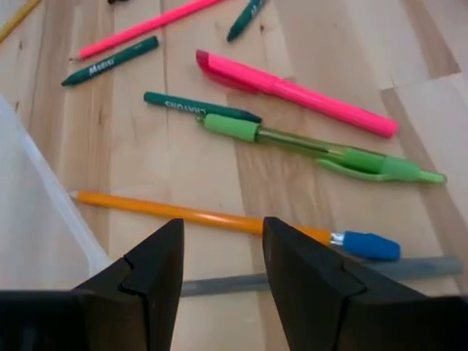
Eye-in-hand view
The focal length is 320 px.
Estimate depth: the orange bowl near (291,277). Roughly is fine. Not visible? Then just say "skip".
skip
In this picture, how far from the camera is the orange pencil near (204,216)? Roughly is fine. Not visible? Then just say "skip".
182 mm
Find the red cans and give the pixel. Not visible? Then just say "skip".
skip
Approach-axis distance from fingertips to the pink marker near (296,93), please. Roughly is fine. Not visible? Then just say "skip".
102 mm
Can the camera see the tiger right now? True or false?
false
